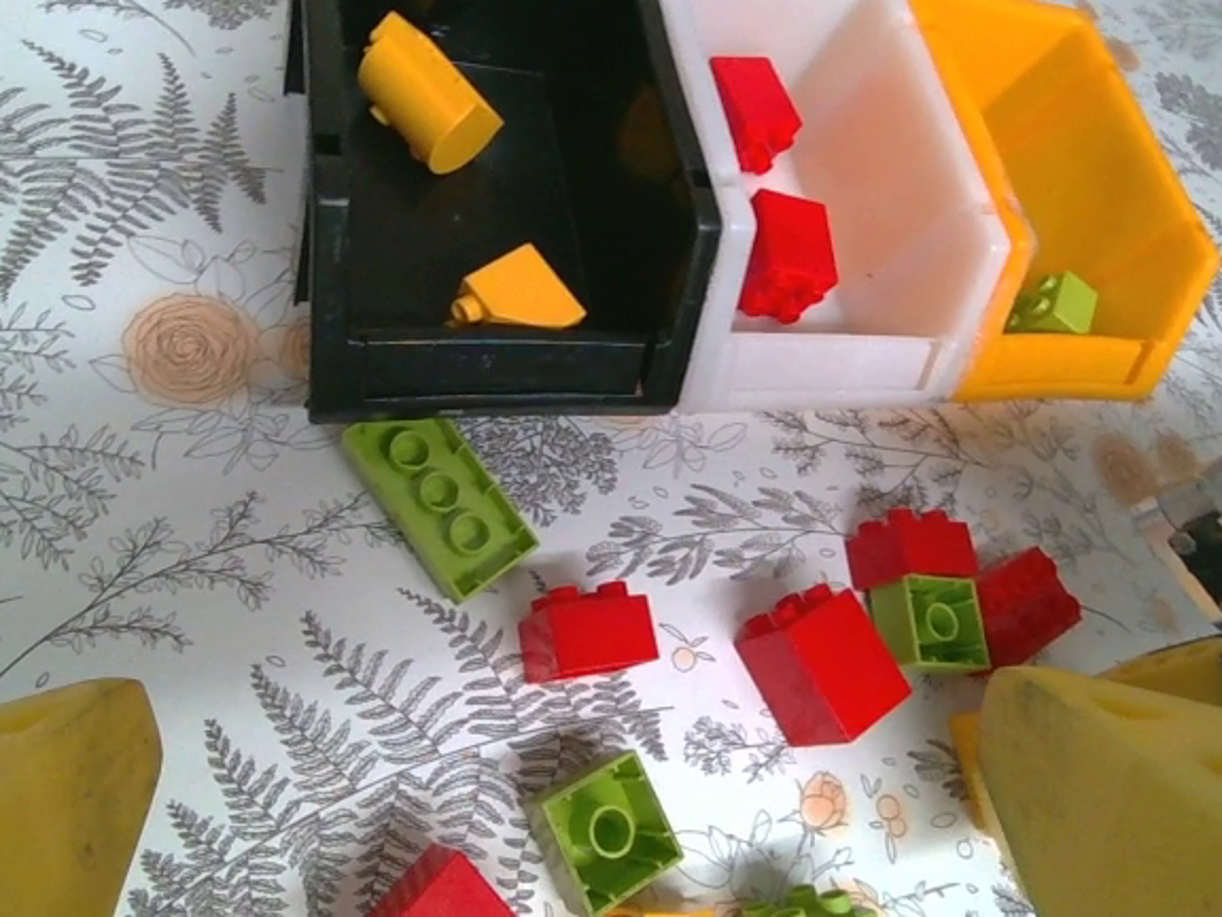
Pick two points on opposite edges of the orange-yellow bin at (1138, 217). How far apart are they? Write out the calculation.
Actual span ≈ 18.3 cm
Edge pixels: (1044, 2), (1094, 398)
Span in pixels = √((1094 − 1044)² + (398 − 2)²) = 399 px
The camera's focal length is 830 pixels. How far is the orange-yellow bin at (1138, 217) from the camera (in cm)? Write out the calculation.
Depth = focal length × actual span / span in pixels = 830 × 18.3 / 399 = 38.1 cm
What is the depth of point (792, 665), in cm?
25.9
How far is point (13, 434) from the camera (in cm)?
23.4
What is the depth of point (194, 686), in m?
0.23
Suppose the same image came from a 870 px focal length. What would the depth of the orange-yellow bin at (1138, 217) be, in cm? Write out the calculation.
Depth = focal length × actual span / span in pixels = 870 × 18.3 / 399 = 39.9 cm
